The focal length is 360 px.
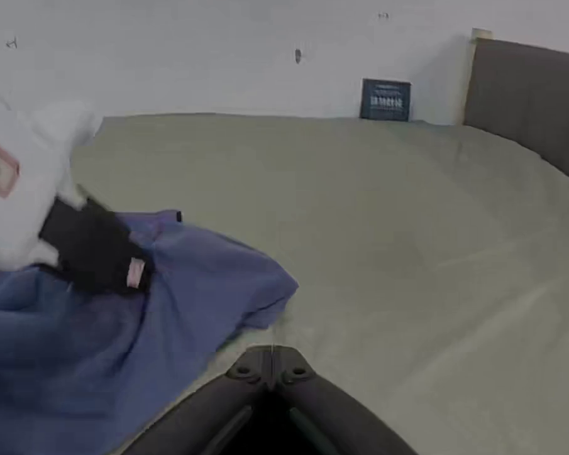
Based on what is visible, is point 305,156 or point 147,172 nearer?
point 147,172

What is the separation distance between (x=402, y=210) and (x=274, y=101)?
2.309ft

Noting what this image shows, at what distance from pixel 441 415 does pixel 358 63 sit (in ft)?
3.437

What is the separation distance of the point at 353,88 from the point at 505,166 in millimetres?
578

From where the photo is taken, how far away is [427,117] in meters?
1.157

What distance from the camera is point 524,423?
9.18 inches

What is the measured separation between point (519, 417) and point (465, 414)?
53 mm

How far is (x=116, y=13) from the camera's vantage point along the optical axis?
87.5 centimetres

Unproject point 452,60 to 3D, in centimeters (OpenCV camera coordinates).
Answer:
(58.8, -56.4, 105.3)

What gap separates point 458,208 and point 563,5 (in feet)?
4.108

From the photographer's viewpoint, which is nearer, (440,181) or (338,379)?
(338,379)

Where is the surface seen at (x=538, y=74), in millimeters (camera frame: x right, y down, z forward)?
(652, -370, 702)

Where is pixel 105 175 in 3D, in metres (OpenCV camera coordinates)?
(-0.316, -0.087, 0.577)

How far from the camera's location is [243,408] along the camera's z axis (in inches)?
3.14

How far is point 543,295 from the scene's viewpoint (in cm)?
36.1

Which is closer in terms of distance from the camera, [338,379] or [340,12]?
[338,379]

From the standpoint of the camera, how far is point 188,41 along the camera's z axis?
952 millimetres

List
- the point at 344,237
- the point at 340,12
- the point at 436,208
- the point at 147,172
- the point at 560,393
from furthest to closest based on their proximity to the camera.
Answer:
1. the point at 340,12
2. the point at 147,172
3. the point at 436,208
4. the point at 344,237
5. the point at 560,393

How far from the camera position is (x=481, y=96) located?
37.80 inches

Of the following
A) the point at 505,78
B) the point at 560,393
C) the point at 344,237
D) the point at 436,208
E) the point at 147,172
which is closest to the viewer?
the point at 560,393

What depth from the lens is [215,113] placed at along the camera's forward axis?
1074mm

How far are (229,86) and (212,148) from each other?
1.331ft

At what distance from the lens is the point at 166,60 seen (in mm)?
972
